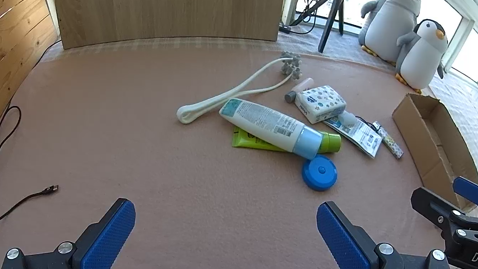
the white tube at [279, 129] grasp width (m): 0.043
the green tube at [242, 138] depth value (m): 0.298
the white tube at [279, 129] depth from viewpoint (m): 0.272
